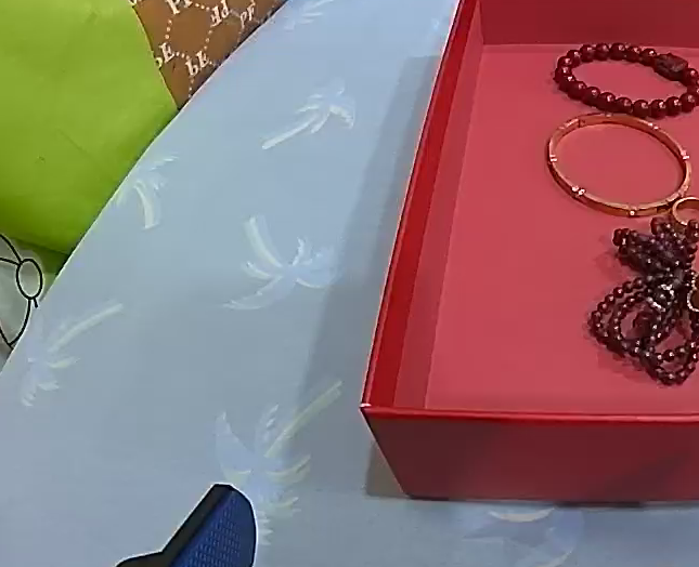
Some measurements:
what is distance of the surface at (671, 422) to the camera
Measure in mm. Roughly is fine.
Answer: 120
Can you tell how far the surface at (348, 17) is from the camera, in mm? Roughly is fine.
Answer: 372
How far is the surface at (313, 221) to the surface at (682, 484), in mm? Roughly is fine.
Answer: 166
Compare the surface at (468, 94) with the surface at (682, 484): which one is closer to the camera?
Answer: surface at (682, 484)
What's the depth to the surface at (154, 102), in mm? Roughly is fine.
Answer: 335
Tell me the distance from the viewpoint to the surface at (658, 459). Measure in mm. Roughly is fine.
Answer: 133
